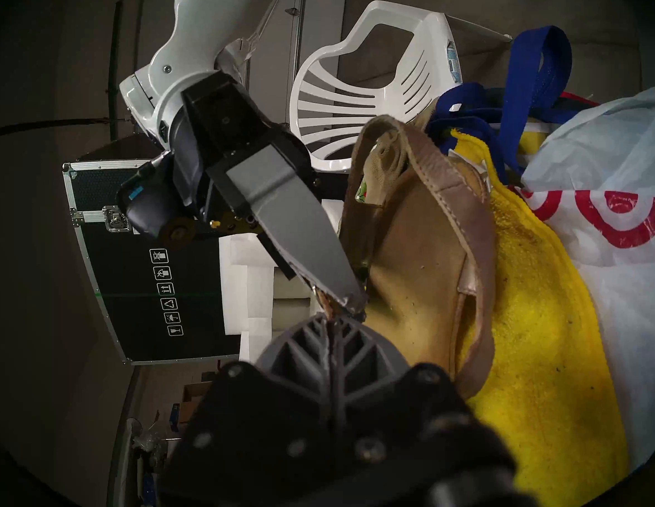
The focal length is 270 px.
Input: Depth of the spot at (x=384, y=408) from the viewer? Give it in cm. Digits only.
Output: 6.2
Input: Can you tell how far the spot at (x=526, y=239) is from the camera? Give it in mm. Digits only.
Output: 128
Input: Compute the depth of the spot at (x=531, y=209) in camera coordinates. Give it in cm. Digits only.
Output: 12.5
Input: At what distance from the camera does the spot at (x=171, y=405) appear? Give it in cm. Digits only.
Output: 257.4
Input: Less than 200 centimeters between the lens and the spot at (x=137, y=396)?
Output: Nope.
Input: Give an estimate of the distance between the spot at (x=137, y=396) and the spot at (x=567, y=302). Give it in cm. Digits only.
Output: 357.2
